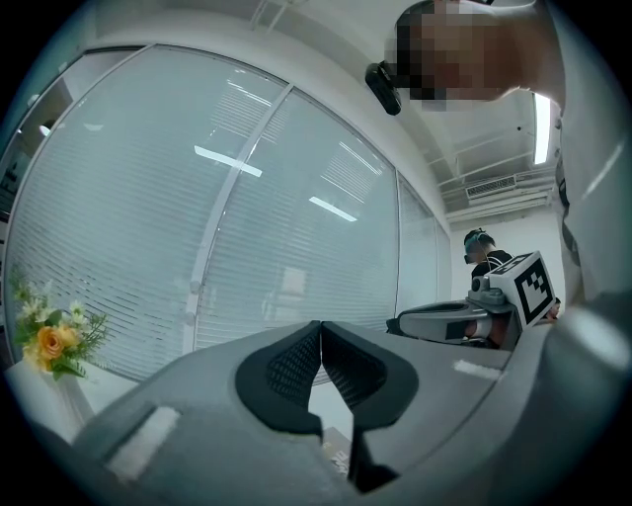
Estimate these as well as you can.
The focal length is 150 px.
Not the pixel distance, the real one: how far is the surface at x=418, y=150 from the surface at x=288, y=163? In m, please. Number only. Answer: 2.549
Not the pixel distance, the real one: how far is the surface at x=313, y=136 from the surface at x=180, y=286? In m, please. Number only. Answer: 0.894
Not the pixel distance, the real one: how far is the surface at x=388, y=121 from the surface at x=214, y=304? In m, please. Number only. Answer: 2.410
